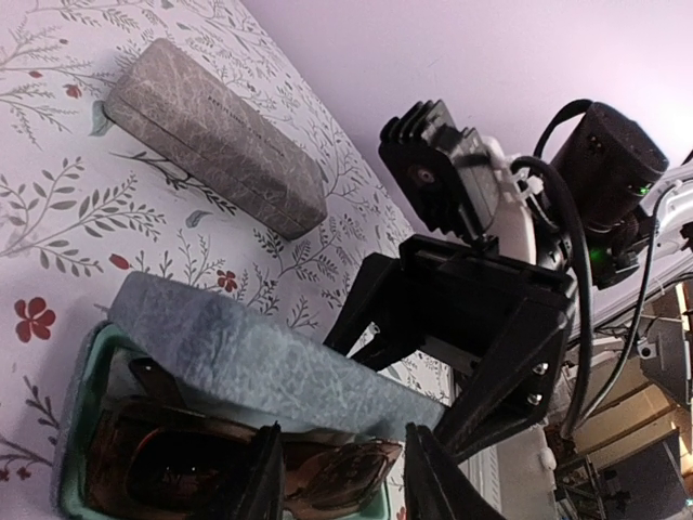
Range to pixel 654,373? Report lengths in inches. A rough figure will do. 27 in.
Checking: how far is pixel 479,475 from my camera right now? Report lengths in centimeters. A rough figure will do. 31 cm.
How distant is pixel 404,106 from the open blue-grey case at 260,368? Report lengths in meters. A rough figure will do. 0.59 m.
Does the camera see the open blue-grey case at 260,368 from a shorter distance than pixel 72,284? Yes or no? Yes.
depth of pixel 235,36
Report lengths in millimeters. 400 mm.
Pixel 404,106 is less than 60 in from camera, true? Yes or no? Yes.
